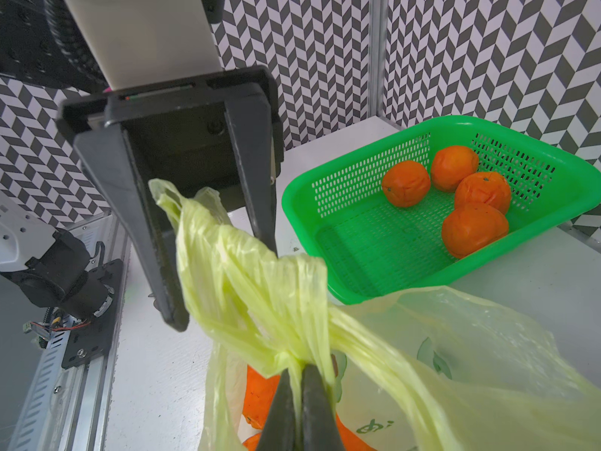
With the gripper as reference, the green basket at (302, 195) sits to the right.
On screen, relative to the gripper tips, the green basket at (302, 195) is higher.
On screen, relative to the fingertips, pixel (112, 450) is lower.
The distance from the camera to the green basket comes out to 447 millimetres.
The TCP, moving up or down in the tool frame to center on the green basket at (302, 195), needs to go 53 millimetres down.
